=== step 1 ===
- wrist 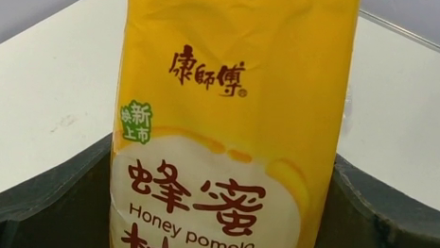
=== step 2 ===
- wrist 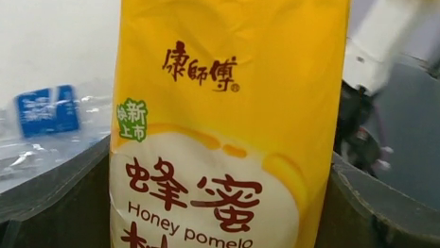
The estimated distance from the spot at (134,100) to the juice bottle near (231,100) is 0.019m.
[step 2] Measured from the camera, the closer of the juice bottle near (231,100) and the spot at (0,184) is the juice bottle near (231,100).
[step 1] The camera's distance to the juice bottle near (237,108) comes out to 0.080m.
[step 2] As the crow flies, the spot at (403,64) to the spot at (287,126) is 0.839m.
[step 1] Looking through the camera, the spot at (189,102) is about 0.080m away.
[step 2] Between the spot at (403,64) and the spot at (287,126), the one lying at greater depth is the spot at (403,64).
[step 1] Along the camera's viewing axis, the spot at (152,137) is 0.083m out.
